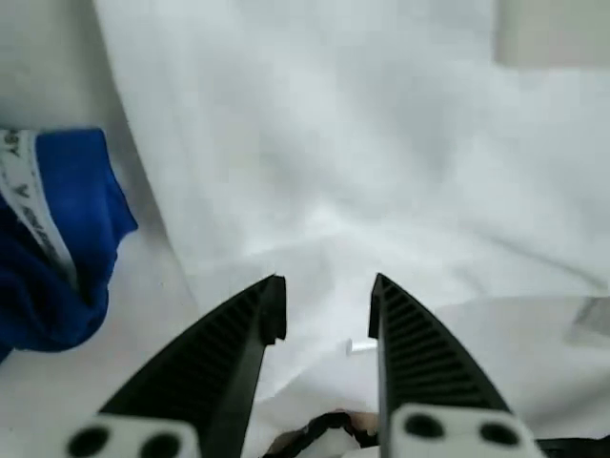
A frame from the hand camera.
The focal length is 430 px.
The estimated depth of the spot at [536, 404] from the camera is 26.3 cm.
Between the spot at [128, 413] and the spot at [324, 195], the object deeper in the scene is the spot at [324, 195].
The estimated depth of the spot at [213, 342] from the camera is 10.2 cm.
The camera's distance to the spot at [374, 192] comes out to 16.1 cm.
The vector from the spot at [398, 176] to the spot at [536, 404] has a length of 19.5 cm.
